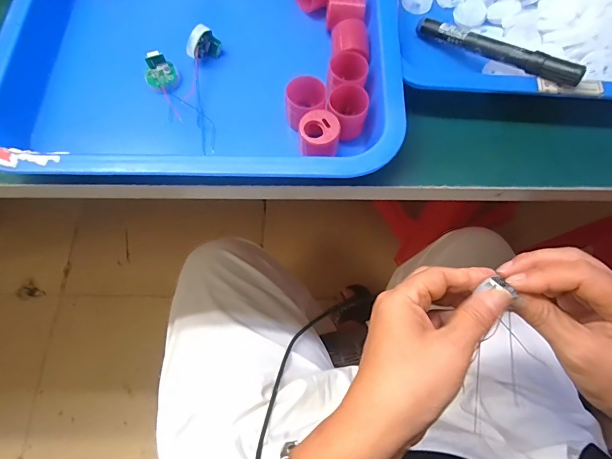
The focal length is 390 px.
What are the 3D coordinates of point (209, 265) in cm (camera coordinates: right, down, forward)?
(-13.2, 4.9, 53.8)

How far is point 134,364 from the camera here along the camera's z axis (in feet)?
3.323

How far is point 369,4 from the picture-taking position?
318 mm

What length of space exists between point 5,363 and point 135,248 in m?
0.440

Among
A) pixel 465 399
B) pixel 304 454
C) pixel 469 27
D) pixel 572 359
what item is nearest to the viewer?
pixel 304 454

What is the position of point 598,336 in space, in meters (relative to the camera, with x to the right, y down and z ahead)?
(0.189, 0.069, 0.255)

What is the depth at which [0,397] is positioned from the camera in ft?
3.355

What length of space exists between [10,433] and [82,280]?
422 mm

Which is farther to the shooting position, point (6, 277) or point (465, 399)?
point (6, 277)

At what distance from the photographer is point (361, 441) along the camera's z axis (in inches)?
8.52

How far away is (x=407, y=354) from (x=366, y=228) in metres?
0.815

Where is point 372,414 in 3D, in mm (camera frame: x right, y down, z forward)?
(37, 103, 220)

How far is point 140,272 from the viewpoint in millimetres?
1075

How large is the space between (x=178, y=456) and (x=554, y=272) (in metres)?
0.419

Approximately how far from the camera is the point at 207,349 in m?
0.476

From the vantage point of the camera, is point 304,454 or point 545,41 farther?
point 545,41

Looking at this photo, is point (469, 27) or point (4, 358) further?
point (4, 358)

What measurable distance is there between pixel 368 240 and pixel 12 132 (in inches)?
33.54

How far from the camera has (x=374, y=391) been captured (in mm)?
224

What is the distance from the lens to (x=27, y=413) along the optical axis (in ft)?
3.406

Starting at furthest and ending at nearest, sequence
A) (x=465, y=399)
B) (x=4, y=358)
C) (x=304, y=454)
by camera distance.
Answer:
(x=4, y=358) > (x=465, y=399) > (x=304, y=454)

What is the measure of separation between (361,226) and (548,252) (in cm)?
75.9

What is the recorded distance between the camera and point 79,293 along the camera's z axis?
40.75 inches
